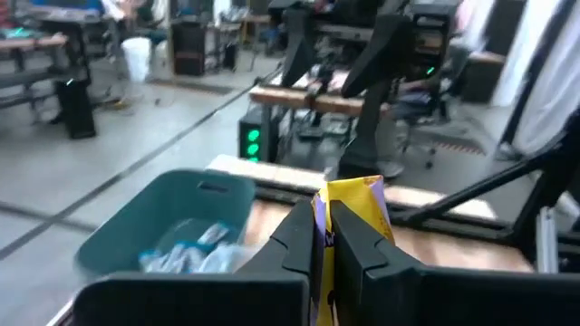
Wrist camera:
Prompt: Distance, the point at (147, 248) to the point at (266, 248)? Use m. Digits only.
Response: 0.53

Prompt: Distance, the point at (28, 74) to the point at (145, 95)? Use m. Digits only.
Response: 1.53

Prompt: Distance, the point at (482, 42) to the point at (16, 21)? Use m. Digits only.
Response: 5.52

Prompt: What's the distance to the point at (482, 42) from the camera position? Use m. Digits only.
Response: 3.93

